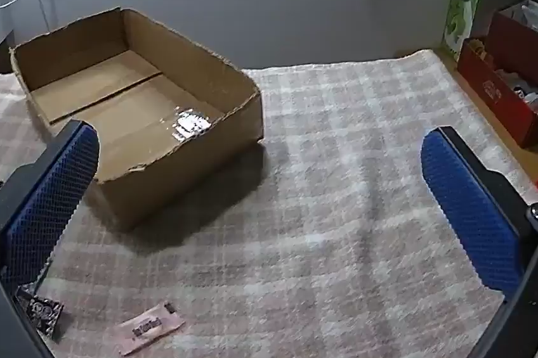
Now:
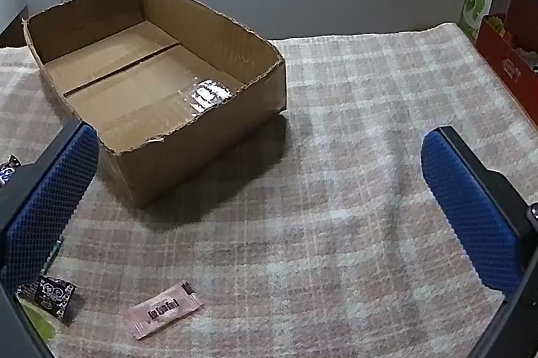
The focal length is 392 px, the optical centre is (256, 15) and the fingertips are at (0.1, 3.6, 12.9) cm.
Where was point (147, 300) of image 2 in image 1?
[131, 319]
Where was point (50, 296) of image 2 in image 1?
[39, 315]
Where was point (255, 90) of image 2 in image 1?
[234, 120]
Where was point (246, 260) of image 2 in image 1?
[225, 281]
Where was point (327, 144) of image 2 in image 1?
[303, 171]
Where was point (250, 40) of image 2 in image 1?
[229, 71]
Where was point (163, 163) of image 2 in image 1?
[145, 190]
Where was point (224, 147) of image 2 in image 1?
[204, 175]
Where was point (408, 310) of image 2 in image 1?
[380, 328]
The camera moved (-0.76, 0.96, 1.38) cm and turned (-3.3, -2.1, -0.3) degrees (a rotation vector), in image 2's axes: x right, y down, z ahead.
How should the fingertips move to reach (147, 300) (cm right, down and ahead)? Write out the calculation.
Same point in image 1: (131, 319)
Lens distortion: too large to triangulate
Depth ~ 19.1 cm
Right of the camera ~ -6.9 cm
Down from the camera ~ 18.0 cm
Offset = (right, down, depth) - fingertips = (-6.9, 18.0, 19.1) - (0.1, 3.6, 12.9) = (-7.0, 14.4, 6.2) cm
If I closed now, would that point be between the fingertips? no
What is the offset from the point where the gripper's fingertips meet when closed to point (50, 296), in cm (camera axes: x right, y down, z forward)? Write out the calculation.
Same point in image 1: (39, 315)
Lens distortion: too large to triangulate
Depth ~ 17.6 cm
Right of the camera ~ -13.3 cm
Down from the camera ~ 18.1 cm
Offset = (right, down, depth) - fingertips = (-13.3, 18.1, 17.6) - (0.1, 3.6, 12.9) = (-13.4, 14.5, 4.7) cm
If I closed now, would that point be between the fingertips? no
